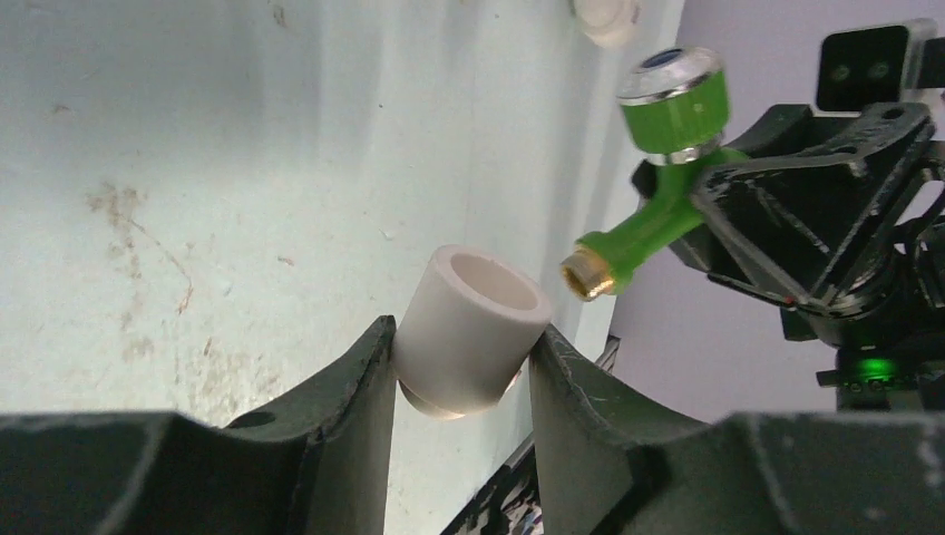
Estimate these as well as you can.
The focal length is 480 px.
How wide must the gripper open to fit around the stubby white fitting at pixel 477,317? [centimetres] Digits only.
3.3
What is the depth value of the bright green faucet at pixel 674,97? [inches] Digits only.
6.8
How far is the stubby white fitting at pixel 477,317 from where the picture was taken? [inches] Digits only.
4.4
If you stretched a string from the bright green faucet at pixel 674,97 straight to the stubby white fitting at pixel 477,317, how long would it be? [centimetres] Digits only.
11.8
